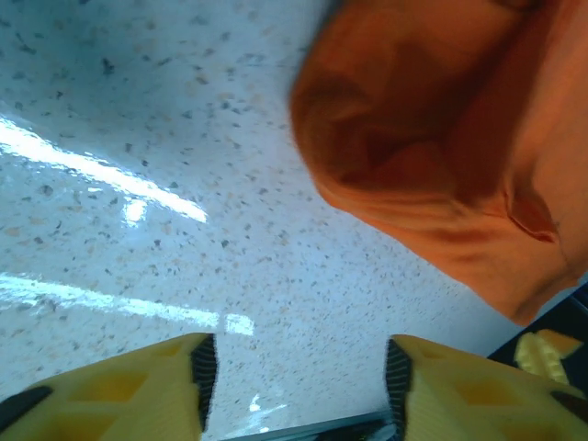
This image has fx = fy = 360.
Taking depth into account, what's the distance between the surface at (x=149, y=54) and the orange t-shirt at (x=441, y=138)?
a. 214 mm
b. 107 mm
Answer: b
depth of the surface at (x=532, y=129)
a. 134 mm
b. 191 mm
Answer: b
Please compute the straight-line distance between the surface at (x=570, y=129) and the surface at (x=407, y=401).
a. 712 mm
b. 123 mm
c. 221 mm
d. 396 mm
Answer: c
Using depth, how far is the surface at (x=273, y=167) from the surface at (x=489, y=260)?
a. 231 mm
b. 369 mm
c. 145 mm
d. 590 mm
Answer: a
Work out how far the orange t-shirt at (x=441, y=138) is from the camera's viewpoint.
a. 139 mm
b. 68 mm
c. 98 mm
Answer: a
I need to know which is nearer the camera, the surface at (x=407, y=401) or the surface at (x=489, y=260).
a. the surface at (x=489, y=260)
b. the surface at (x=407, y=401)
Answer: b
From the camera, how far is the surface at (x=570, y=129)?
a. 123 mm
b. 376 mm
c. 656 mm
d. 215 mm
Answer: d
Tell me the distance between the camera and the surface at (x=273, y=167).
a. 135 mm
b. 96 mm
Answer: a
